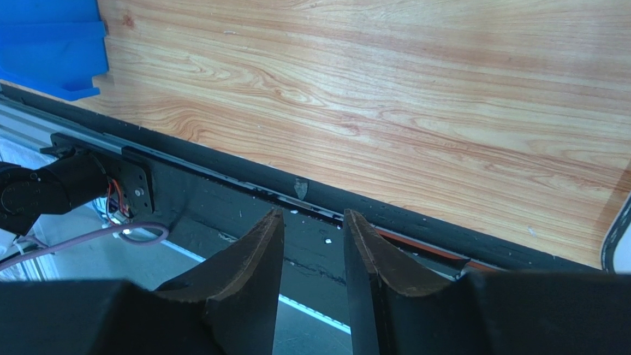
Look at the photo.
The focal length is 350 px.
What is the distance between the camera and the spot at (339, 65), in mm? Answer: I'd say 268 millimeters.
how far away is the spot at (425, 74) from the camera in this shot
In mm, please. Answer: About 241 millimeters from the camera.
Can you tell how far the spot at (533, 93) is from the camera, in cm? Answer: Depth: 21.6 centimeters.
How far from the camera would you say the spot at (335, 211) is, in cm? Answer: The depth is 34.9 centimeters.
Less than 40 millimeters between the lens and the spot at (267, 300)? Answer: No.
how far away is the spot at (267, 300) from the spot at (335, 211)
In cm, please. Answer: I get 25.5 centimeters.
